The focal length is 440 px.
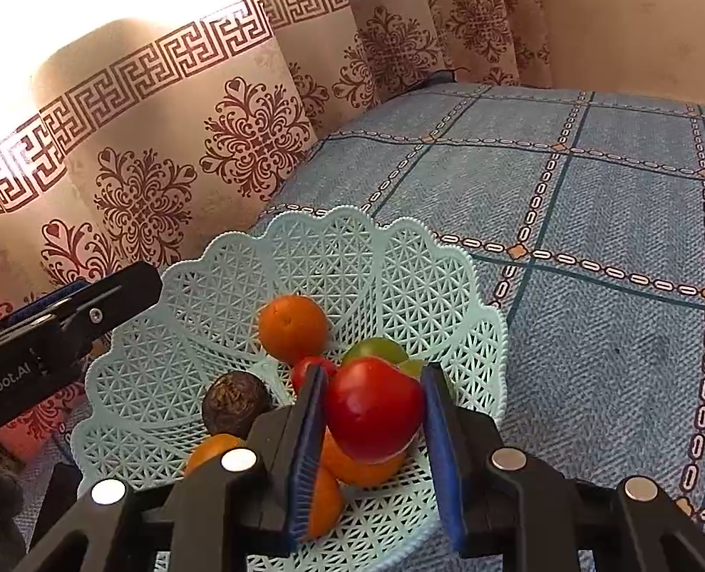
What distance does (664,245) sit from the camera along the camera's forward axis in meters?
0.223

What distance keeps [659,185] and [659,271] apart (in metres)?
0.089

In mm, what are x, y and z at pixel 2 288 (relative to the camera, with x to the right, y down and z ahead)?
(-226, 5, 217)

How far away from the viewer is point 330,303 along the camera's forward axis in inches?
10.23

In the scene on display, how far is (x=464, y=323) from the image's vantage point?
19.4 centimetres

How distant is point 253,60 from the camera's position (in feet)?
1.217

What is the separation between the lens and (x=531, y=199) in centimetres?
28.5

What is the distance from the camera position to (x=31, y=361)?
9.9cm

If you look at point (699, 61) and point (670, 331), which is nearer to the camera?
point (670, 331)

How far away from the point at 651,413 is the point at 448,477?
150mm

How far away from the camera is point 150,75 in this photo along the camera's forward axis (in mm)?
362

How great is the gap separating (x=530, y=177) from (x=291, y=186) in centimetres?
21.3

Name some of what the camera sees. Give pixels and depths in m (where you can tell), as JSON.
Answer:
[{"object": "bedspread", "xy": [698, 365], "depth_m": 0.168}, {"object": "larger red fruit", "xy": [374, 411], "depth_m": 0.107}, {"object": "pale blue lattice basket", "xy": [492, 322], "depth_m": 0.170}, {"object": "dark wrinkled fruit", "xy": [235, 402], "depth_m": 0.210}, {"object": "green fruit", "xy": [378, 349]}]

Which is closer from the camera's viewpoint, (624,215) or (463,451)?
(463,451)

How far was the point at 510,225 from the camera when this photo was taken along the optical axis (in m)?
0.277

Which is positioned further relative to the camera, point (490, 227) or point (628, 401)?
point (490, 227)

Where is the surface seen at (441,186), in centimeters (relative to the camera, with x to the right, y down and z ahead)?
(6.8, -7.6, 32.7)

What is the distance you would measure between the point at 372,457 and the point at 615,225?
0.229 metres
